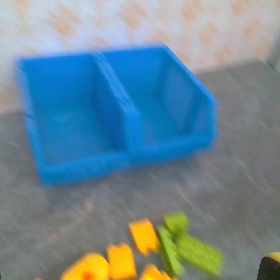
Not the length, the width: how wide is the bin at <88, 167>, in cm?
Edge to edge, the bin at <88, 167> spans 30.7 cm.

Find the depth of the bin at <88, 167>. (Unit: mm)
The bin at <88, 167> lies at roughly 418 mm from the camera.

